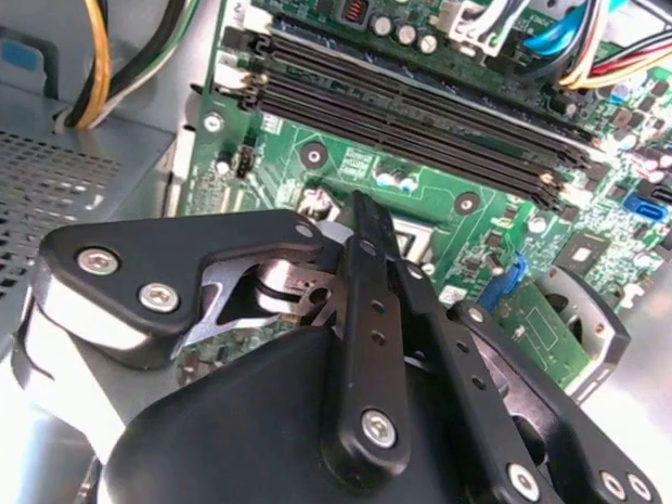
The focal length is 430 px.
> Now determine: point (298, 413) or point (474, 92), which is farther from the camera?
Point (474, 92)
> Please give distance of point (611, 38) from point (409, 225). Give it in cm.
Approx. 11 cm
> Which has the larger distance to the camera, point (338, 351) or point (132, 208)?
Point (132, 208)
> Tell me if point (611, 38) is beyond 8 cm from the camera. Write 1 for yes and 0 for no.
1
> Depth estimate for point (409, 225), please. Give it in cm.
Approx. 20 cm
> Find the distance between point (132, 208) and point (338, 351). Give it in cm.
Approx. 10 cm
